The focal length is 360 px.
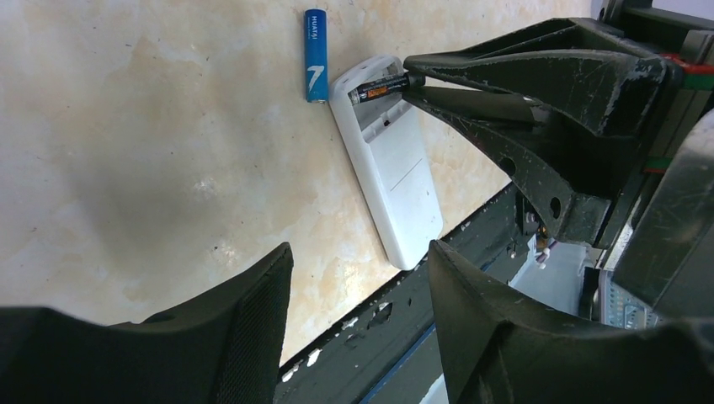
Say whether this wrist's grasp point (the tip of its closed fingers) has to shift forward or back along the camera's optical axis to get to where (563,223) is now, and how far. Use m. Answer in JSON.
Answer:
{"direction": "back", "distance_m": 0.025}

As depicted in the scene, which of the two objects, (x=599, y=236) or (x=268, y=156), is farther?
(x=268, y=156)

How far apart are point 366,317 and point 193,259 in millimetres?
128

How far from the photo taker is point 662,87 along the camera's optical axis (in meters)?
0.098

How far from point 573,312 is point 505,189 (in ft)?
1.681

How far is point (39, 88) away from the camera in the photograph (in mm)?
108

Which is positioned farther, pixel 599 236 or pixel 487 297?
pixel 599 236

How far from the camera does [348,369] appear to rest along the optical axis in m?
0.232

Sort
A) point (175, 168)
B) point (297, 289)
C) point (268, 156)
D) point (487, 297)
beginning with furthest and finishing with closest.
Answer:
point (297, 289), point (268, 156), point (175, 168), point (487, 297)

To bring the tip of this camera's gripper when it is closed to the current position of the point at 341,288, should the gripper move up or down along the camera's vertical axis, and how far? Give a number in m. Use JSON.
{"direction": "down", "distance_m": 0.033}

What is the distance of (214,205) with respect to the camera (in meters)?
0.154

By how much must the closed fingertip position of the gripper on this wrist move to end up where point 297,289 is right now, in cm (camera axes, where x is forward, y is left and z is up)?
(4.6, 3.5, -2.7)

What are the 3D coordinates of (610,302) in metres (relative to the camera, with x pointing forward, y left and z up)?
(0.789, -0.543, -0.220)

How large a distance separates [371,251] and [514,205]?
10.05 inches

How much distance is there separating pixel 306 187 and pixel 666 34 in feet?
0.522

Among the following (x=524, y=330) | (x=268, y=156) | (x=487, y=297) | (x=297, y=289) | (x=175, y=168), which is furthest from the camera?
(x=297, y=289)

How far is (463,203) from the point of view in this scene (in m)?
0.329

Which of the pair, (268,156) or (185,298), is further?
(268,156)

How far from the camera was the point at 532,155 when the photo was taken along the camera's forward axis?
0.138m

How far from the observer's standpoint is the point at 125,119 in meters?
0.125

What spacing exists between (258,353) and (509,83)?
0.428 ft

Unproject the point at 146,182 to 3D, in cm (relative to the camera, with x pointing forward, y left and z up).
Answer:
(13.3, 8.0, 0.7)

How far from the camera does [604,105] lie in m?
0.104

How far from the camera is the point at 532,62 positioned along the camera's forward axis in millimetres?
132

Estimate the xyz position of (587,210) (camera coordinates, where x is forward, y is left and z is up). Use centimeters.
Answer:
(12.0, -7.4, -0.3)

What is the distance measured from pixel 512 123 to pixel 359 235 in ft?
0.364

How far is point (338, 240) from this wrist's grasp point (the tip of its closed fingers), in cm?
6.6
